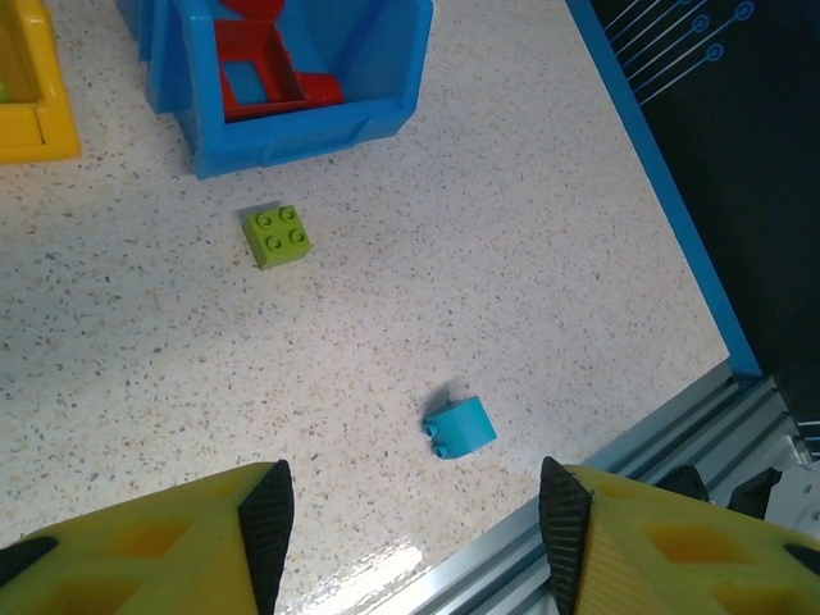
How far would the fingers have to move in a straight line to touch the olive-green brick at (278,236), in m? about 0.248 m
How far to the side of the end effector does the blue bin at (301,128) lie, in m? left: 0.071 m
How far sideways must you move the gripper to be aligned with the light-blue brick at (459,427), in m? right: 0.028 m
What's the depth to the light-blue brick at (459,427), in m? about 0.327 m
Determine the vertical component, in the gripper camera image, of the blue bin's offset from the gripper's pointing line. Report lengths in m. up: 0.032 m
